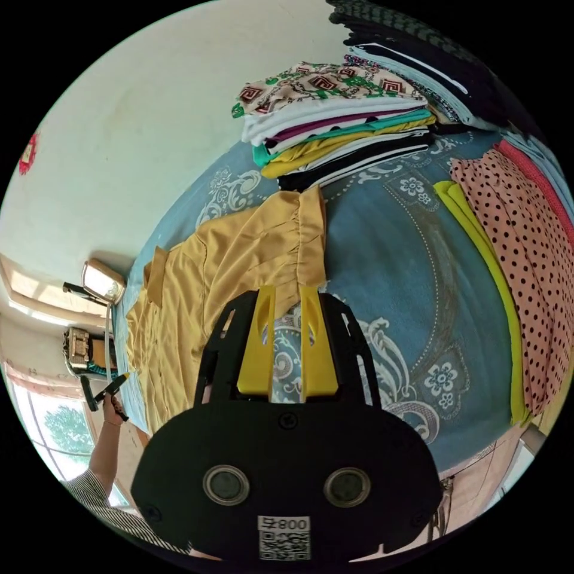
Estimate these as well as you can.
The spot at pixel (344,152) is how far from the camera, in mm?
Around 269 mm
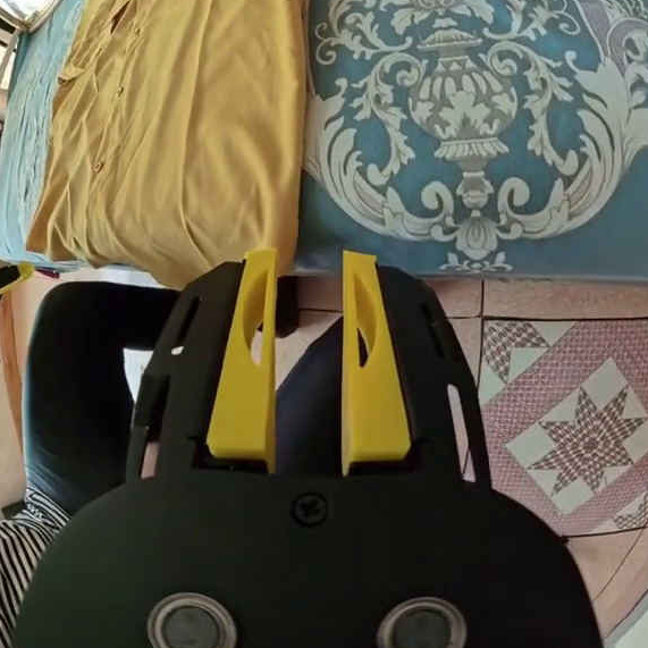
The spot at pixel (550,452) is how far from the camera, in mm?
Around 804 mm
